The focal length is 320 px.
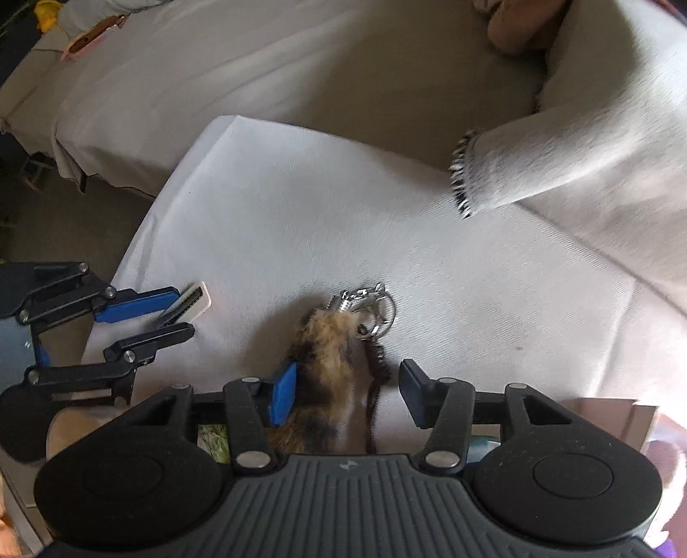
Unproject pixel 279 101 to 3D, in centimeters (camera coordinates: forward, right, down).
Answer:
(31.9, -7.9, -21.9)

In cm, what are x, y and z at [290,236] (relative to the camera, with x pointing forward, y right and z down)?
(19.8, -3.6, -3.4)

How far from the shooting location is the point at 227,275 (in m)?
0.199

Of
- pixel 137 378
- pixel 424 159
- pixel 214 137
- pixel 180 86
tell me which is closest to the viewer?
pixel 137 378

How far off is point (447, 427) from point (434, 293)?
0.370 feet

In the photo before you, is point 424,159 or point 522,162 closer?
point 522,162

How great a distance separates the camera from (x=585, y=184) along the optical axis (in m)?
0.113

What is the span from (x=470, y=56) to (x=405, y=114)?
0.149 metres

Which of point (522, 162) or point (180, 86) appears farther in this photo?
point (180, 86)

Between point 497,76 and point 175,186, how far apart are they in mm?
366

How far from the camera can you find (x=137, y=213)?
2.705 feet

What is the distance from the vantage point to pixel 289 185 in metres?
0.208

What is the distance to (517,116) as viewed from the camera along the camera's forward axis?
0.886ft

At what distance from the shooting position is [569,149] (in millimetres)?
97

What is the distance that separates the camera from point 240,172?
0.217 metres

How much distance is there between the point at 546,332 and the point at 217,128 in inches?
11.49

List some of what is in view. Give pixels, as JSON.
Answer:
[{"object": "metal ring", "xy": [377, 304]}]

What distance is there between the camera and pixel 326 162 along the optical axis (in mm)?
207
